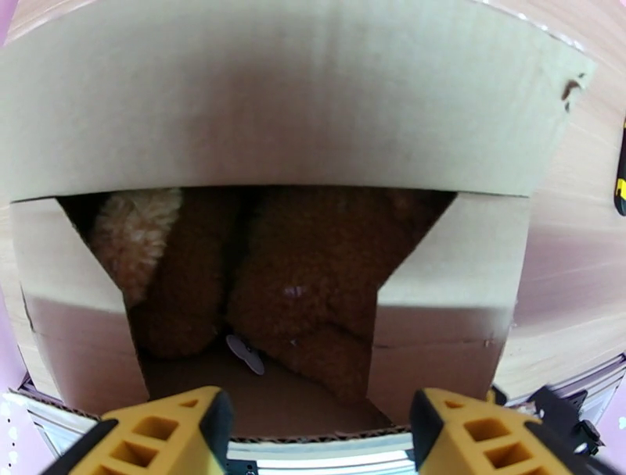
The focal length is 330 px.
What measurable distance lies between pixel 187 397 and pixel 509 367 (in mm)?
412

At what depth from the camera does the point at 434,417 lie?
72mm

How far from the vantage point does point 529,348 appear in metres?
0.347

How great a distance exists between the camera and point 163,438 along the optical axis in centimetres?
7.1

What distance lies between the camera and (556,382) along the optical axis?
1.260ft

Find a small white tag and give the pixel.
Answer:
[246,355]

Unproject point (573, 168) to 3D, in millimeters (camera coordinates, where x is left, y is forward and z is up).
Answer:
(-305, 288, 90)

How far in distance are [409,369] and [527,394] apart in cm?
42.7

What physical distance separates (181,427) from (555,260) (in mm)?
408

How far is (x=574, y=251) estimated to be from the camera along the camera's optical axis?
1.042 feet

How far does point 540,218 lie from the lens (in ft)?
0.980

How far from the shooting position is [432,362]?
113 mm

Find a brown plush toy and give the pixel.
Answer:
(297,290)

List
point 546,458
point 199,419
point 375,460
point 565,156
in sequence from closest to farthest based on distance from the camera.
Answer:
point 546,458 < point 199,419 < point 565,156 < point 375,460

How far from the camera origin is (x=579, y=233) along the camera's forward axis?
0.312m

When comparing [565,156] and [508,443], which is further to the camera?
[565,156]

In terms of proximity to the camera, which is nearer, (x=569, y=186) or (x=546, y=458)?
(x=546, y=458)

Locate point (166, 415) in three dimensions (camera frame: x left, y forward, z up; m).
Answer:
(0.039, 0.068, -0.044)
